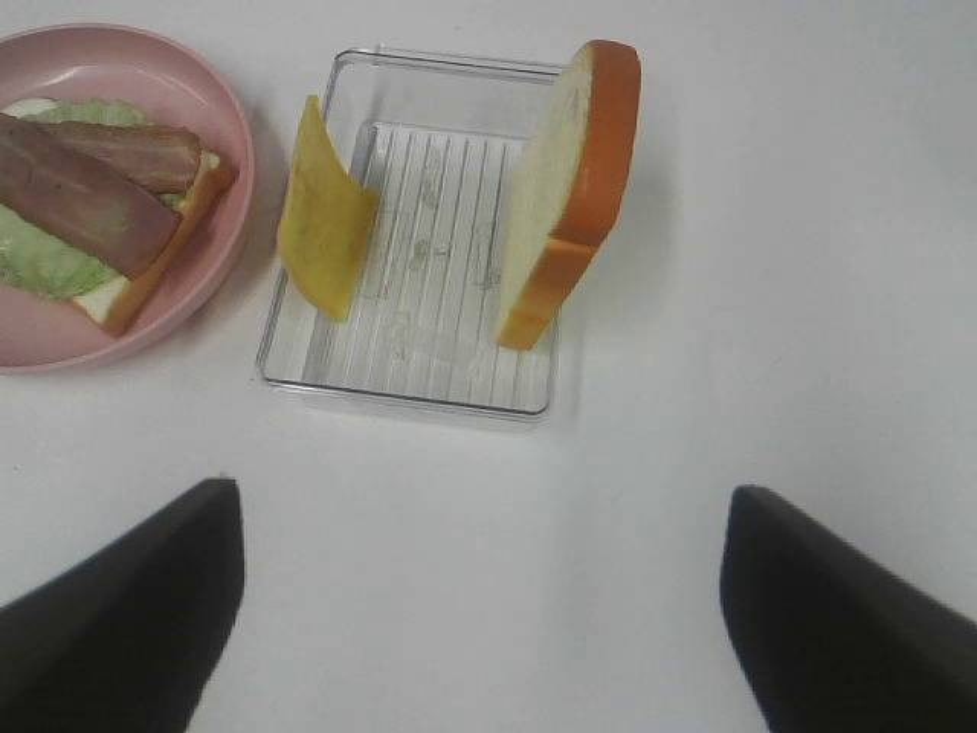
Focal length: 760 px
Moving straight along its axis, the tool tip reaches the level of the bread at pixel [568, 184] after 18 centimeters.
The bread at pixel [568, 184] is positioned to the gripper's right.
